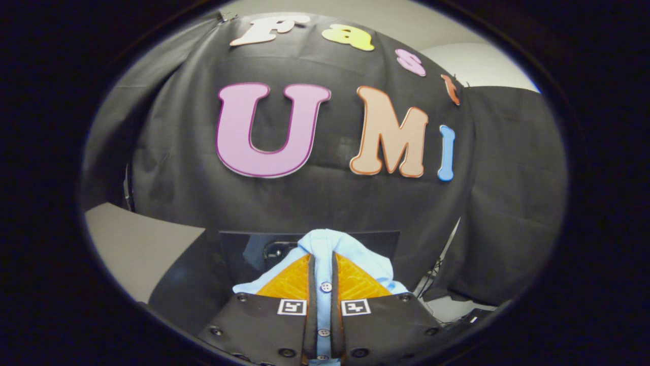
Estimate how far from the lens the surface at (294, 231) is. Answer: 18.6 in
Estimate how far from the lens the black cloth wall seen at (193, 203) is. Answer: 14.5 in
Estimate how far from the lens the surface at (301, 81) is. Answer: 14.5 in
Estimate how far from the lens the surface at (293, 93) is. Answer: 14.6 in
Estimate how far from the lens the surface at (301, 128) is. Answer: 15.8 in
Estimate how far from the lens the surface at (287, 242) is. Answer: 10.7 in
